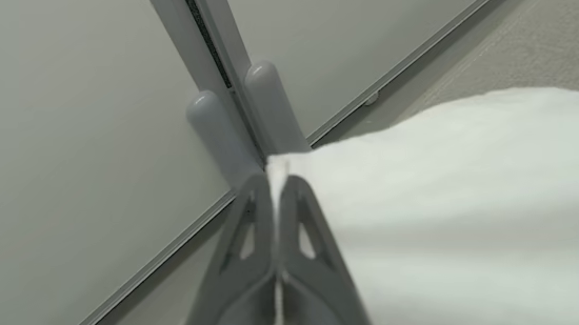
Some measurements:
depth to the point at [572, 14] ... 325 millimetres
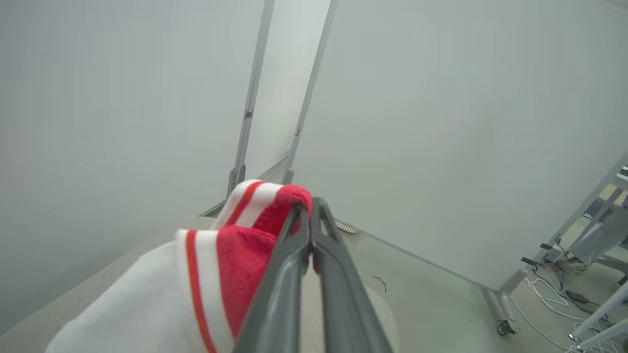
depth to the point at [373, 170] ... 733 millimetres
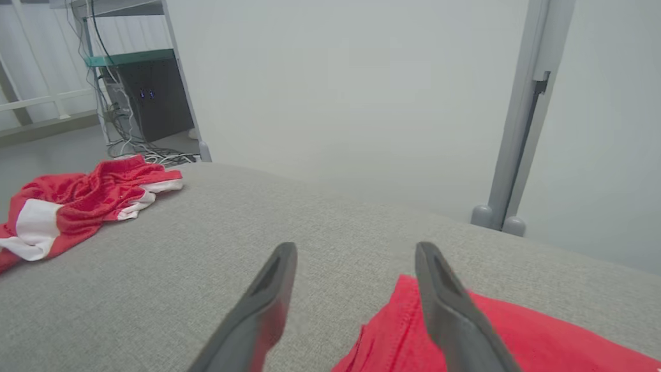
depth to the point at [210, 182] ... 498 millimetres
